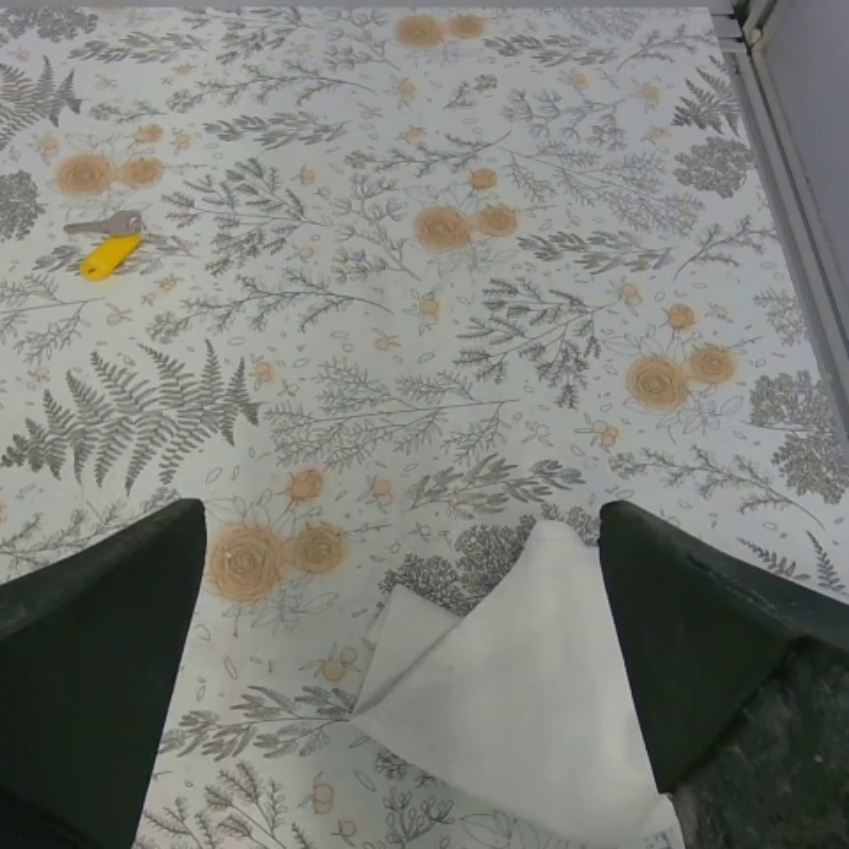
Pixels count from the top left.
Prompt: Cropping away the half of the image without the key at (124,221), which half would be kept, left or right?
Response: left

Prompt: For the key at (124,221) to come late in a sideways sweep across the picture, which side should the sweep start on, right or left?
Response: right

